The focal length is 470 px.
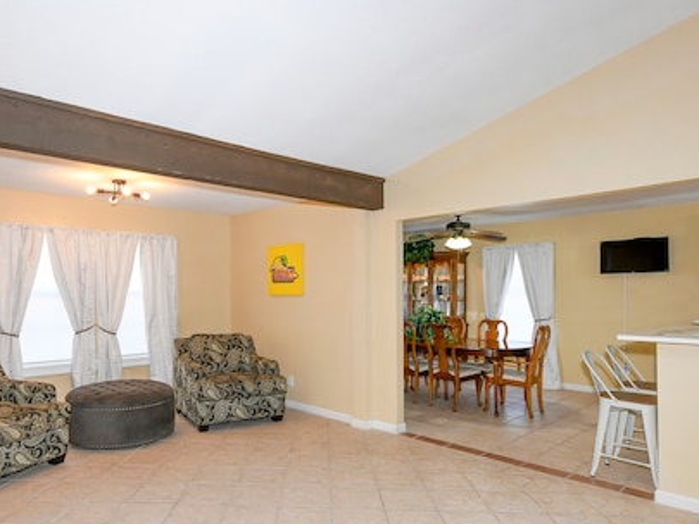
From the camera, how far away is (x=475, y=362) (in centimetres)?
607

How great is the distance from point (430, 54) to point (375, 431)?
3376mm

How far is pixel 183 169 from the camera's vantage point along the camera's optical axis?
3.14 meters

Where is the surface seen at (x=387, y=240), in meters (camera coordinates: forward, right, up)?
(4.83, 0.34, 0.20)

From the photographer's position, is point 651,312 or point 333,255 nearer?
point 333,255

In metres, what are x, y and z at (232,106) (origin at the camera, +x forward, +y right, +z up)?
(3.03, -0.77, 0.99)

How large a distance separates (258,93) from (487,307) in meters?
5.84

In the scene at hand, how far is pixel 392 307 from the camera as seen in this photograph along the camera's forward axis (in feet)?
15.6

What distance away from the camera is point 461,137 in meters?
4.26

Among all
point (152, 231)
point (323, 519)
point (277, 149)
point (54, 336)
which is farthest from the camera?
point (152, 231)

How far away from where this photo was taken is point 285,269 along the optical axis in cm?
568

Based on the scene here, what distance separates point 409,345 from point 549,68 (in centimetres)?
364

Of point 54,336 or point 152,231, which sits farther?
point 152,231

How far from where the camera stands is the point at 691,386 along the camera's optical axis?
324 cm

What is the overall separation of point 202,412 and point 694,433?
382cm

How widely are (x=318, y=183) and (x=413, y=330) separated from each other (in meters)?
2.53

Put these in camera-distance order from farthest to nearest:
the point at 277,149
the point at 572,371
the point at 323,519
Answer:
the point at 572,371 > the point at 277,149 > the point at 323,519

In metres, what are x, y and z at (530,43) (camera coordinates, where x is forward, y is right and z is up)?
(3.24, 1.10, 1.35)

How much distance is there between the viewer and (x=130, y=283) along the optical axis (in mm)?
5393

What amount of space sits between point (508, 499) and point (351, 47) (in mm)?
3027

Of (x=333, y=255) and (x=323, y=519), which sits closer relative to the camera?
(x=323, y=519)

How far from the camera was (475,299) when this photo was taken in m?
8.09

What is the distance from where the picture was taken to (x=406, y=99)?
3518 millimetres
